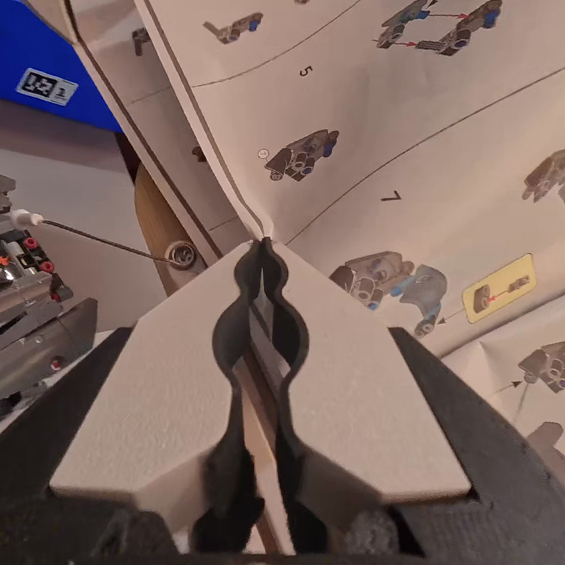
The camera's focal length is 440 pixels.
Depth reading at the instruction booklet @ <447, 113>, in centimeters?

Estimated at 16.1 cm.

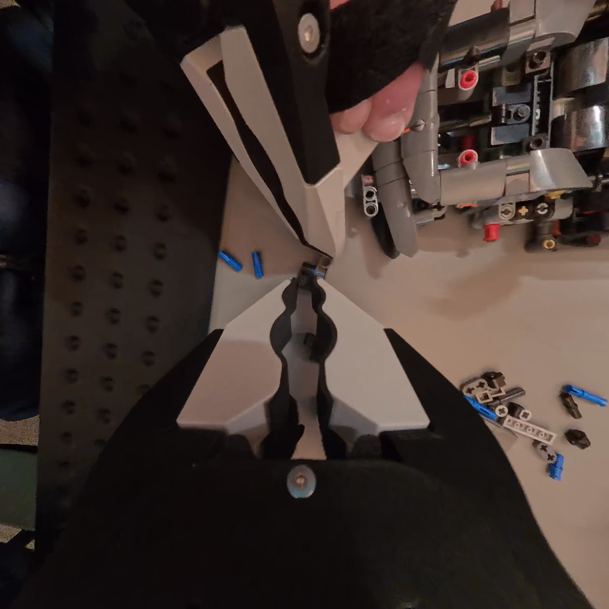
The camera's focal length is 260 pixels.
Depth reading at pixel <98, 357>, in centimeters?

Estimated at 15.6 cm.

